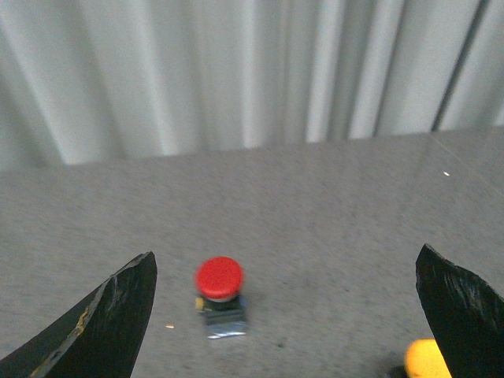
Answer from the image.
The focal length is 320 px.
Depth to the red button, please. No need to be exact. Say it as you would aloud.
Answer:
Ten inches
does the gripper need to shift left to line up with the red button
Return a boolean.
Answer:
True
